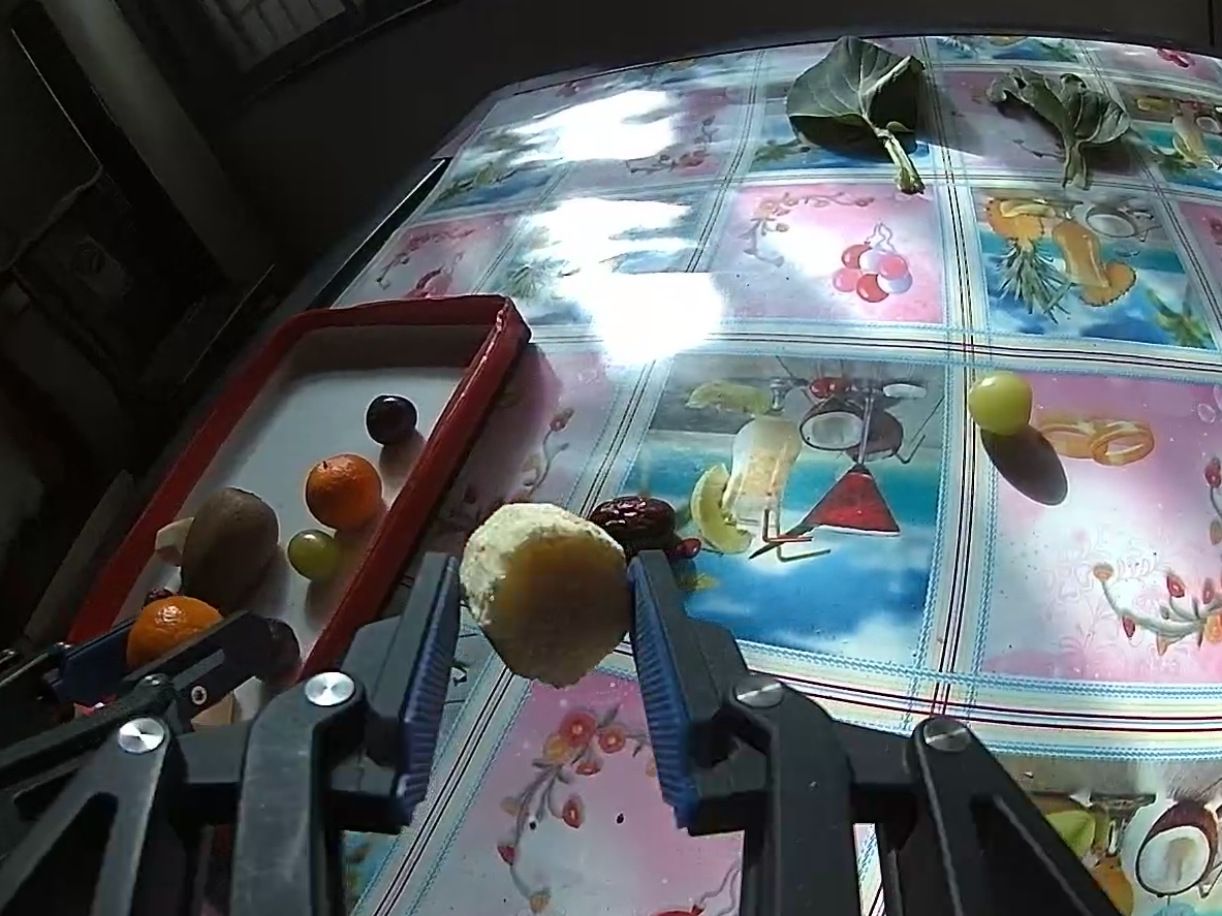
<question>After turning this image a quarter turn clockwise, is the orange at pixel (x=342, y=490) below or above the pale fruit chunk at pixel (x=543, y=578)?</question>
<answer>above</answer>
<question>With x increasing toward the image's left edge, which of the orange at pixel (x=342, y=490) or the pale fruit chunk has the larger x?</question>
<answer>the orange</answer>
